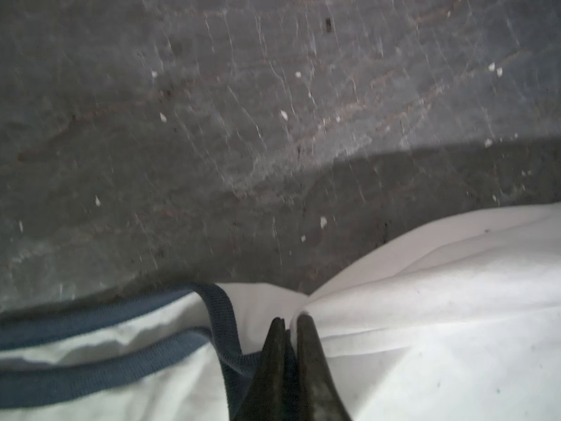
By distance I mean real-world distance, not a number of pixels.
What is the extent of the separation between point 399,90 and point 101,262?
212 millimetres

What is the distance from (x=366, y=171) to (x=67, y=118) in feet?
0.590

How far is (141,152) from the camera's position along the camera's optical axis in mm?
141

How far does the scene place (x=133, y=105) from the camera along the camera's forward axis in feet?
0.460

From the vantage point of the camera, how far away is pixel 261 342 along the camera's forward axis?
0.452 ft

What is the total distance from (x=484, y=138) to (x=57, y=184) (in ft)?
0.911

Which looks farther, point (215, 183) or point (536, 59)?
point (536, 59)

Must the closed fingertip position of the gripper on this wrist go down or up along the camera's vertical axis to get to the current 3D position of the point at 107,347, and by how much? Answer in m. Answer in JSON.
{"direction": "down", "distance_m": 0.024}

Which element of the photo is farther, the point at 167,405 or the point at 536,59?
the point at 536,59

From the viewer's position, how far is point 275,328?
0.281ft

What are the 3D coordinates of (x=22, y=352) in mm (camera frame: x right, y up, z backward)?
(-137, -70, -137)

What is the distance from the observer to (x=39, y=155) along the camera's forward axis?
0.448ft

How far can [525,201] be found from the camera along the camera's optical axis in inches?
6.58

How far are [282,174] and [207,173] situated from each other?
46mm

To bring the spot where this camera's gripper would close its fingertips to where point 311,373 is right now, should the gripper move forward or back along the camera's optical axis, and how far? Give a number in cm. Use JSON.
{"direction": "back", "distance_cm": 2.9}

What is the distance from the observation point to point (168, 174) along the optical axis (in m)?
0.143

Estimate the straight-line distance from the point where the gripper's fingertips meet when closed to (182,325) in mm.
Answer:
78

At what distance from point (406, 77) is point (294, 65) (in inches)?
3.11

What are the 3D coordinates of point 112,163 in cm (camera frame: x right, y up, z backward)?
(-9.6, 2.6, -14.0)

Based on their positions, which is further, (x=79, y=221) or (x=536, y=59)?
(x=536, y=59)

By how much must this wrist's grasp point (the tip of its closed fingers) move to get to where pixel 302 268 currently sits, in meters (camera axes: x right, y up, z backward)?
(0.010, 0.012, -0.056)

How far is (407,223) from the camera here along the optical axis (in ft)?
0.520

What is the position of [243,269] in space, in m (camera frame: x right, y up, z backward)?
(-0.023, -0.033, -0.149)

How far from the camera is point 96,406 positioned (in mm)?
137

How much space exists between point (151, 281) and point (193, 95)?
4.18 inches
